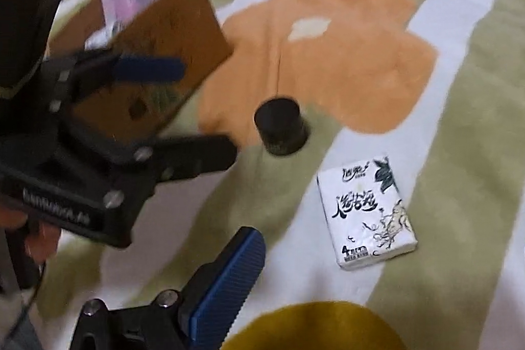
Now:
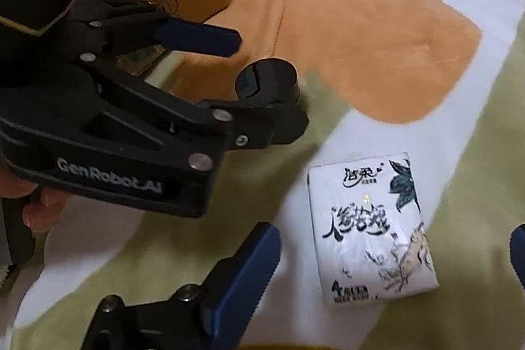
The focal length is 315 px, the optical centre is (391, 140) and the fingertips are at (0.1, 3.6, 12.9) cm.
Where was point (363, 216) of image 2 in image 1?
[359, 199]
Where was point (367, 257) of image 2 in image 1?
[364, 226]
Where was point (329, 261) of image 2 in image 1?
[338, 233]
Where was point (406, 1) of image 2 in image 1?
[377, 34]
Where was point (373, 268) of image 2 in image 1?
[369, 233]
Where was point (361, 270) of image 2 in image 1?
[361, 236]
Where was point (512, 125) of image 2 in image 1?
[465, 123]
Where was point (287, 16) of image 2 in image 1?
[283, 58]
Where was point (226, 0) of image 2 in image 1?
[229, 49]
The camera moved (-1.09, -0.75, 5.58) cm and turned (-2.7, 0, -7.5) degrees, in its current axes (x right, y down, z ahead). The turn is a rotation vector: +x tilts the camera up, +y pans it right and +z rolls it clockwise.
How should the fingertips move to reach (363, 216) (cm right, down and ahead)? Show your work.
In image 1: (359, 199)
Lens distortion: small
Without the rotation = (359, 199) rotated by (2.7, 0, 7.5) degrees = (353, 179)
Parallax in y = 179 - 216 = -37 px
Pixels from centre = 179 - 140 = 39 px
Depth = (focal length * move down - pixels from centre * move ahead) / parallax = (315 * (-0.75) - 39 * 5.58) / (-37) = (-236.25 - 217.62) / (-37) = -453.87 / (-37) = 12.3 cm
Right of the camera = (x - centre x) * depth / focal length = (363 - 391) * 12.3 / 315 = -1.1 cm
Down from the camera = (y - centre y) * depth / focal length = (216 - 140) * 12.3 / 315 = 3.0 cm
From the fingertips = (right, down, depth) - fingertips = (-1.1, 3.0, 12.3) - (0.1, 3.6, 12.9) = (-1.2, -0.6, -0.6) cm
Between the fingers? yes
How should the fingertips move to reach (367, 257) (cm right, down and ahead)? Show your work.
In image 1: (364, 226)
Lens distortion: small
Without the rotation = (364, 226) rotated by (2.7, 0, 7.5) degrees = (354, 206)
Parallax in y = 206 - 257 = -51 px
Pixels from centre = 206 - 140 = 66 px
Depth = (focal length * move down - pixels from centre * move ahead) / parallax = (315 * (-0.75) - 66 * 5.58) / (-51) = (-236.25 - 368.28) / (-51) = -604.53 / (-51) = 11.9 cm
Right of the camera ≈ -1.0 cm
Down from the camera ≈ 4.6 cm
From the fingertips = (right, down, depth) - fingertips = (-1.0, 4.6, 11.9) - (0.1, 3.6, 12.9) = (-1.1, 1.0, -1.0) cm
Between the fingers? yes
